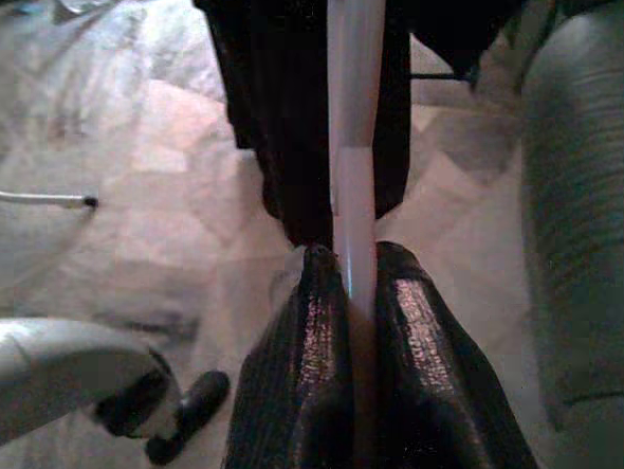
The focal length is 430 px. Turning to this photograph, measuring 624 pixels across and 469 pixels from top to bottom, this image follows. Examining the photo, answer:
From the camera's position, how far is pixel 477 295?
0.805 m

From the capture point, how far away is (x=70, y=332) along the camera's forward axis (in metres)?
0.376

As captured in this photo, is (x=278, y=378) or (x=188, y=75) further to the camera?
(x=188, y=75)

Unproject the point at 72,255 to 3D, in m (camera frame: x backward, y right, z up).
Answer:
(-0.956, -0.538, -0.048)

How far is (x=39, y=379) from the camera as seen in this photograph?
333 millimetres

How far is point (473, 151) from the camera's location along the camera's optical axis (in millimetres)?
951

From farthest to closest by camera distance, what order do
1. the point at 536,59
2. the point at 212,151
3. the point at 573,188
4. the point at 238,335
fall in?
1. the point at 212,151
2. the point at 238,335
3. the point at 536,59
4. the point at 573,188

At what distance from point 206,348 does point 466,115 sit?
785mm

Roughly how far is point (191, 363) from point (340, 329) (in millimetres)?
800

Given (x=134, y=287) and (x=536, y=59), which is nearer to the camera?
(x=536, y=59)

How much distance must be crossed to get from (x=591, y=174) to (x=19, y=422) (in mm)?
576

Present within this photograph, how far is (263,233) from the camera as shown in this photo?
0.915 metres

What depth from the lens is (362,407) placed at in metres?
0.070

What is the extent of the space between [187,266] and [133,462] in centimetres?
36.7

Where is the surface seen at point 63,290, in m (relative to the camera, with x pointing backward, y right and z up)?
(-0.915, -0.532, -0.120)

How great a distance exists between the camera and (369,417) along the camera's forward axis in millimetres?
69

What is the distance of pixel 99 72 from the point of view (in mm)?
1309

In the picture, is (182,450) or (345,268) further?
(182,450)

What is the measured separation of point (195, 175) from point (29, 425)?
0.753 m

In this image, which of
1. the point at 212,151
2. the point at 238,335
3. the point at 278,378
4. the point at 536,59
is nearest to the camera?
the point at 278,378

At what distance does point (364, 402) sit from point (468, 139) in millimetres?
997

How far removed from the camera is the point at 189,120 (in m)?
1.133

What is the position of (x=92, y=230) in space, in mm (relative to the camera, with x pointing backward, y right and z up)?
(-984, -507, 10)
